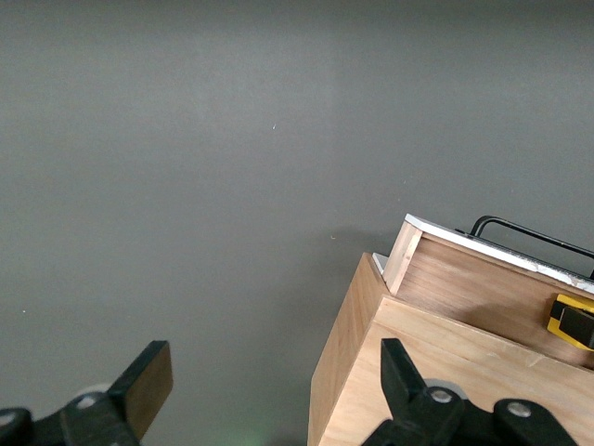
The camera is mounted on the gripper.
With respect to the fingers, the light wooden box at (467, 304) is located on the right.
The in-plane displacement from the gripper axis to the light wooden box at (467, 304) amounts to 22.4 cm right and 6.2 cm down.
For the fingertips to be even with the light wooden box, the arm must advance 29.0 cm.
